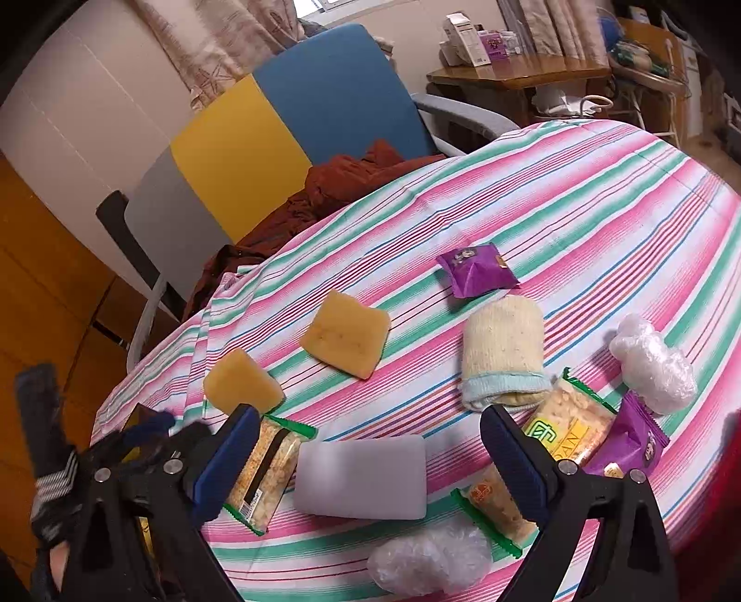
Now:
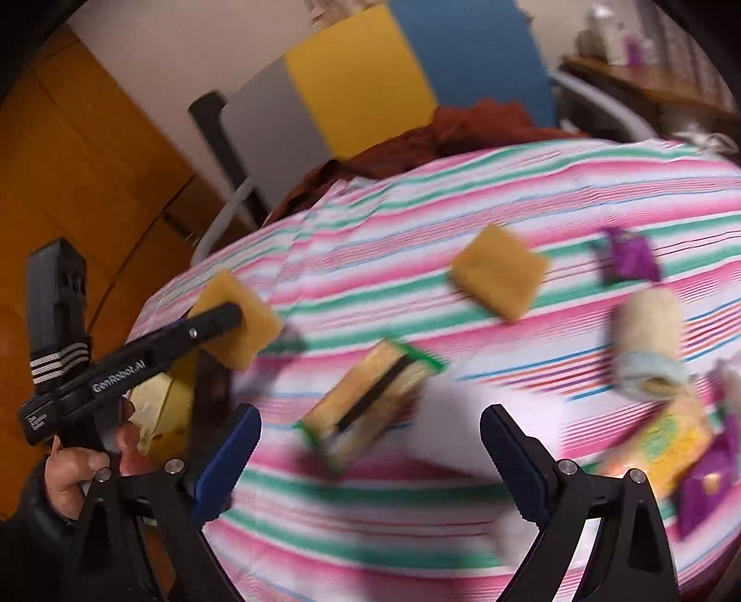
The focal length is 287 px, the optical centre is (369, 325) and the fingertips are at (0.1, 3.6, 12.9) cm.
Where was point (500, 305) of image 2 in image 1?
[350, 367]
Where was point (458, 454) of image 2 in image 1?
[338, 502]
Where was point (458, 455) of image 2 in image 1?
[338, 504]
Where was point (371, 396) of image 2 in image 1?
[262, 470]
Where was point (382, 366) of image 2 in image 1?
[265, 443]
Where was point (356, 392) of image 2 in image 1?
[252, 470]
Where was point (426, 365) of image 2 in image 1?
[300, 434]
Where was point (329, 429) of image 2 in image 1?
[241, 503]
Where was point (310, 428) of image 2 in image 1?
[229, 504]
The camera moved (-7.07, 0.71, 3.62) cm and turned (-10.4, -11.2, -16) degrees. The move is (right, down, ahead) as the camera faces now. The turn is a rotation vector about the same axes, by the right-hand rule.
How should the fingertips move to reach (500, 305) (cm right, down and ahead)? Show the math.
In image 1: (350, 367)
Lens distortion: too large to triangulate
Depth ≈ 19.1 cm
Right of the camera ≈ 9.5 cm
Down from the camera ≈ -1.4 cm
From the fingertips = (right, down, depth) − fingertips = (9.5, -1.4, 19.1) − (0.1, 3.6, 12.9) = (9.4, -5.0, 6.2) cm
Would the fingertips close on that exact spot? no
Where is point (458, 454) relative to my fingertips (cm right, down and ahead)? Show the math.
In image 1: (338, 502)
Lens distortion: too large to triangulate
Depth ≈ 15.2 cm
Right of the camera ≈ 5.3 cm
Down from the camera ≈ 7.7 cm
From the fingertips = (right, down, depth) − fingertips = (5.3, 7.7, 15.2) − (0.1, 3.6, 12.9) = (5.2, 4.1, 2.3) cm
Would the fingertips close on that exact spot? no
